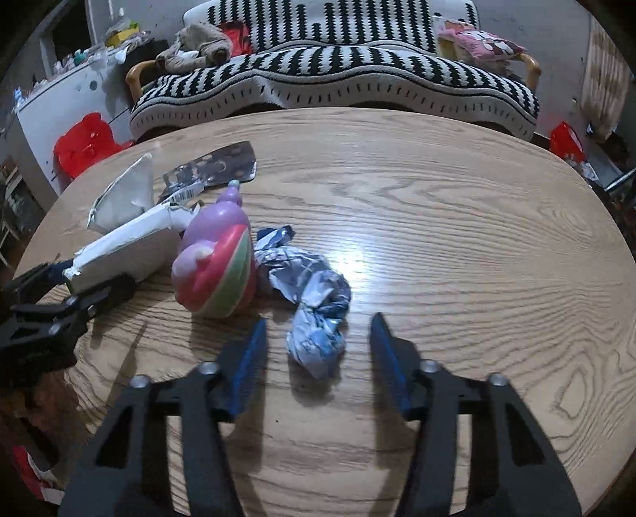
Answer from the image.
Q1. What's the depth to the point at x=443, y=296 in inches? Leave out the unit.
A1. 5.3

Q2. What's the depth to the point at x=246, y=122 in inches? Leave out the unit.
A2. 12.0

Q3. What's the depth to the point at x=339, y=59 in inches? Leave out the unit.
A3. 22.1

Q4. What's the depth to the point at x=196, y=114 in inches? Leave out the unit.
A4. 26.2

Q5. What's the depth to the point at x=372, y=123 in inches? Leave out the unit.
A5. 10.8

